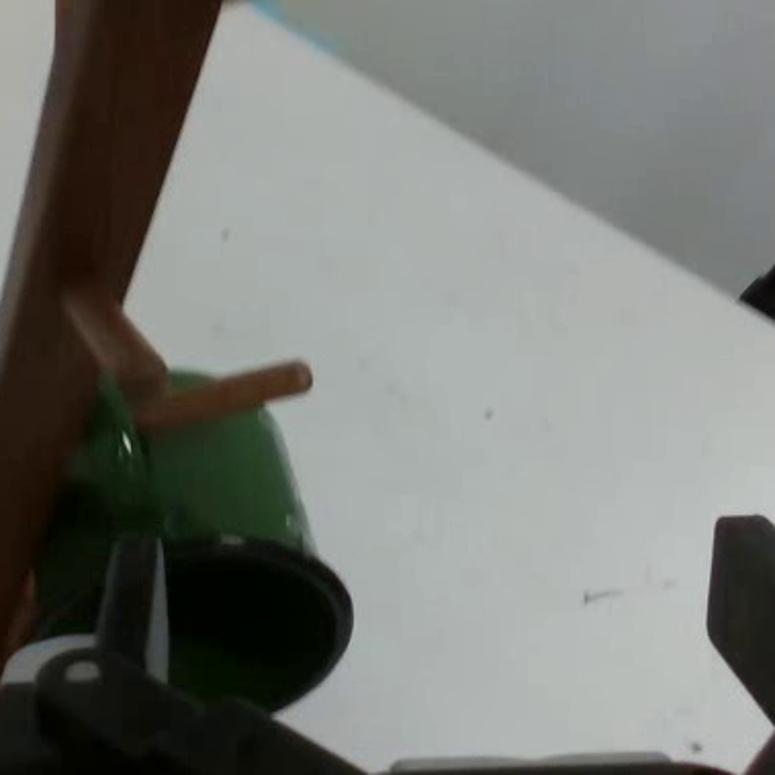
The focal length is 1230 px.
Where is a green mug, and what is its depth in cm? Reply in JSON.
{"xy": [258, 612], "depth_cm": 36.0}
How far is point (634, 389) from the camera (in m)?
0.619
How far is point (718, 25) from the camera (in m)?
0.994
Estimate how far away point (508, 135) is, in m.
1.132
